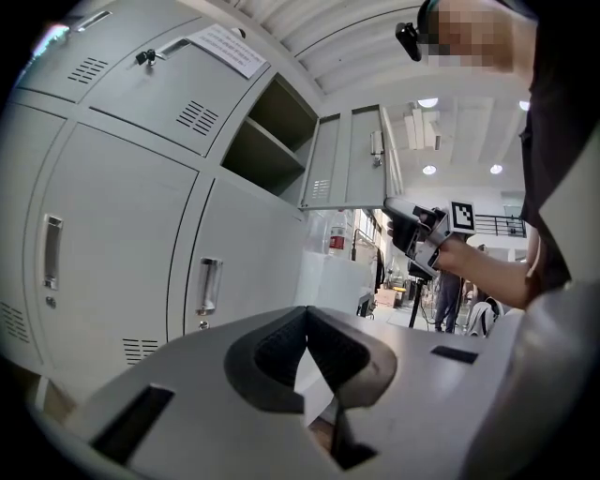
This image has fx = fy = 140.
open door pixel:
<352, 155>
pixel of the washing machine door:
Not in frame
